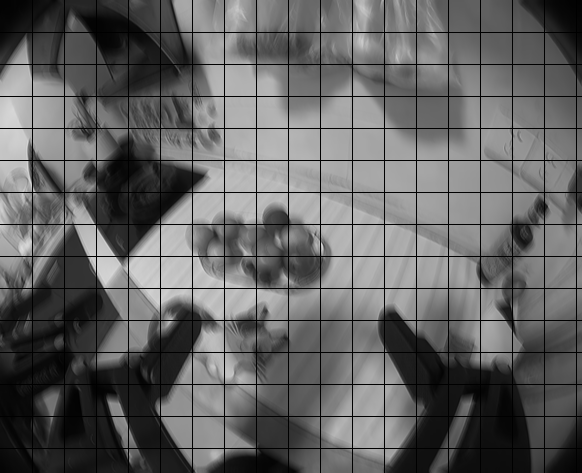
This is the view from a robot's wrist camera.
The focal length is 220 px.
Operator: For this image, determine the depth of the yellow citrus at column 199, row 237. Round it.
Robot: Roughly 43 cm
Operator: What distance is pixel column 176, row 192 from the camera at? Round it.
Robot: Roughly 66 cm
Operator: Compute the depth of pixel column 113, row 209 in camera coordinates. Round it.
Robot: Roughly 68 cm
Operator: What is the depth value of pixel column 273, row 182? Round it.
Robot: Roughly 63 cm
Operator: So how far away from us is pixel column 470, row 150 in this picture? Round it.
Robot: Roughly 28 cm
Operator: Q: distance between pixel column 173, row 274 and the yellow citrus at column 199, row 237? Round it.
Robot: Roughly 14 cm
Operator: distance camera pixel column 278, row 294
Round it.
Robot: Roughly 43 cm
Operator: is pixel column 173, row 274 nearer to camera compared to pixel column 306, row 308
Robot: Nope
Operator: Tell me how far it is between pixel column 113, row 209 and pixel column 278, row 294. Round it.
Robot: Roughly 75 cm
